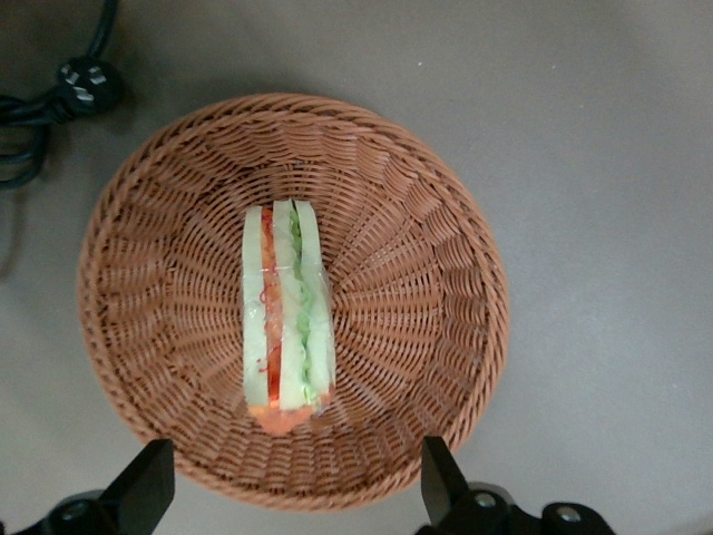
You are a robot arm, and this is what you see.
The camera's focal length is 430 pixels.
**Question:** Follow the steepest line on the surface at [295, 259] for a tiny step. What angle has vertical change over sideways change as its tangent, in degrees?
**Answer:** 40 degrees

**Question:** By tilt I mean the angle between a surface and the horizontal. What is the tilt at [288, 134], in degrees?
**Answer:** 59 degrees

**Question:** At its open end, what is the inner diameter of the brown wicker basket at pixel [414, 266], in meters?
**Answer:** 0.267 m

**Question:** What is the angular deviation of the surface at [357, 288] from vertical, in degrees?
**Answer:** 86 degrees

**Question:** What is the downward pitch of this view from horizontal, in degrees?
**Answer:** 78 degrees

